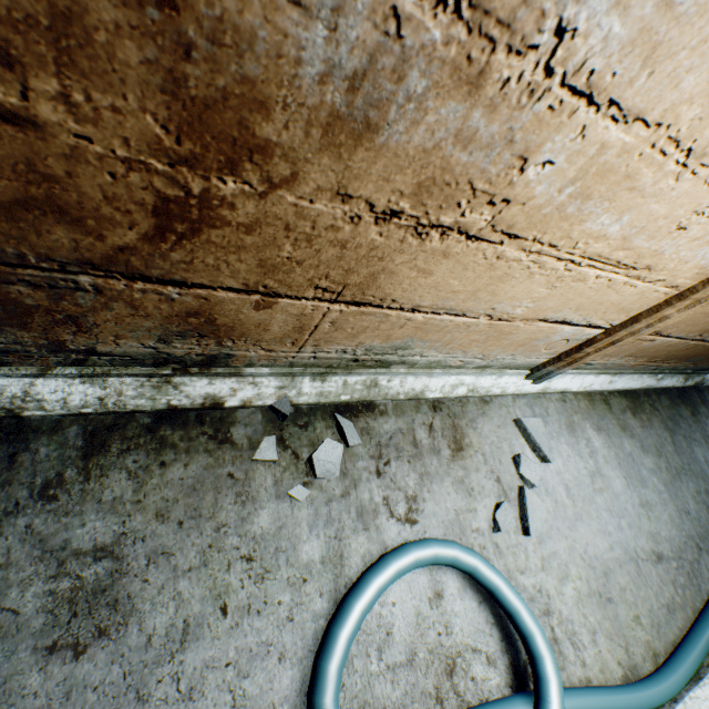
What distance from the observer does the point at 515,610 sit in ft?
4.42

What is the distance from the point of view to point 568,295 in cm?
128

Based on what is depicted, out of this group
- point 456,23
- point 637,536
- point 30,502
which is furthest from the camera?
point 637,536

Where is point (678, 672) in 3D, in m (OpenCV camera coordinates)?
(1.49, 1.47, 1.63)

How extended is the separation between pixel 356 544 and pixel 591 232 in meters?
1.28

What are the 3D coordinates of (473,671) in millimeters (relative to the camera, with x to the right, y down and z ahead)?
(441, 1174, 1312)

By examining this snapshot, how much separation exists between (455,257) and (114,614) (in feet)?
4.38

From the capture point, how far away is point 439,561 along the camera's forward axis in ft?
4.43

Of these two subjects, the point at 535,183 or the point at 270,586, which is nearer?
the point at 535,183

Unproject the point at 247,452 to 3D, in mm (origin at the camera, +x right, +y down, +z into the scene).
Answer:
(-396, 363, 1313)

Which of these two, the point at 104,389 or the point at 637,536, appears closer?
the point at 104,389

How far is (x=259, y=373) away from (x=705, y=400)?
14.1ft

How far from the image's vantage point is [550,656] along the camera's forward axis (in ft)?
4.24

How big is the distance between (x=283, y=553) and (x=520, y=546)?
114 centimetres

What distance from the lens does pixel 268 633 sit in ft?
3.59

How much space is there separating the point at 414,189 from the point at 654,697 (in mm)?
2274

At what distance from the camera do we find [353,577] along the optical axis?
1277 millimetres

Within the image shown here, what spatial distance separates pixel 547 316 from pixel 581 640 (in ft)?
4.77

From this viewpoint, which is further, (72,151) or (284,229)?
(284,229)

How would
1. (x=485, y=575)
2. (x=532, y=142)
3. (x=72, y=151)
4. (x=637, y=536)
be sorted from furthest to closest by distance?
(x=637, y=536)
(x=485, y=575)
(x=532, y=142)
(x=72, y=151)

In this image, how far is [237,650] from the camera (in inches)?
41.1

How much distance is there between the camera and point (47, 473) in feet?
3.40

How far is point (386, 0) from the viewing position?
44cm
